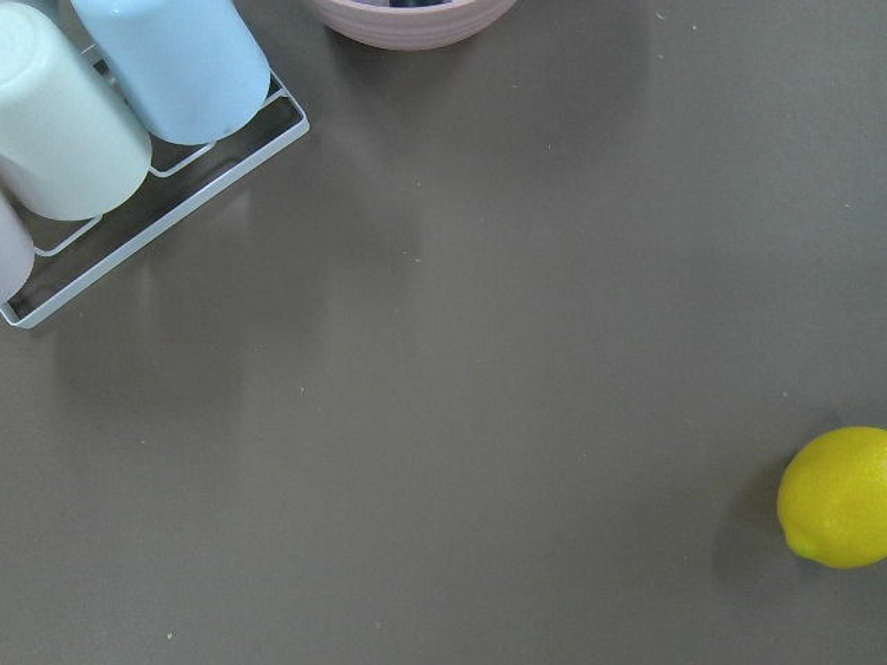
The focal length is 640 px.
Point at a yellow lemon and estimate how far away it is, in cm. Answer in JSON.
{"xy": [833, 488], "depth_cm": 35.4}
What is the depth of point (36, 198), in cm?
31.8
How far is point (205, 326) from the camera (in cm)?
41.0
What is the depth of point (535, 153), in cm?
43.1
